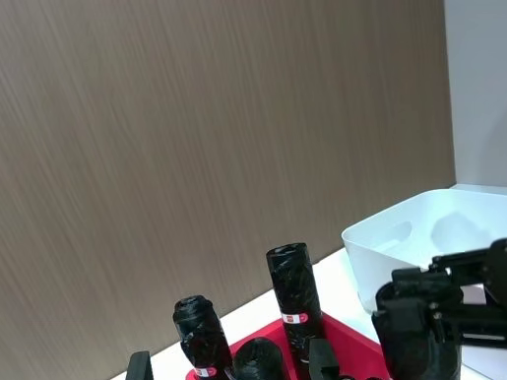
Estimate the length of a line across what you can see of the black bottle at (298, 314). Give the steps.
Physical size: about 4.2 cm
Edge pixels: (282, 318), (320, 310)
Apparent size = sqrt((320 - 282)^2 + (318 - 310)^2) = 39 px
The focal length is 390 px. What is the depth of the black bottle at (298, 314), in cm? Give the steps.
Distance from the camera = focal length * physical size / apparent size = 390 * 4.2 / 39 = 42.0 cm
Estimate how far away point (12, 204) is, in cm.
48.0
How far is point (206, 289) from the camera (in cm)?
62.7
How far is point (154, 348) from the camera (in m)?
0.603
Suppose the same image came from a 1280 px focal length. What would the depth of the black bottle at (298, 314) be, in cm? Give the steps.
Distance from the camera = focal length * physical size / apparent size = 1280 * 4.2 / 39 = 137.8 cm
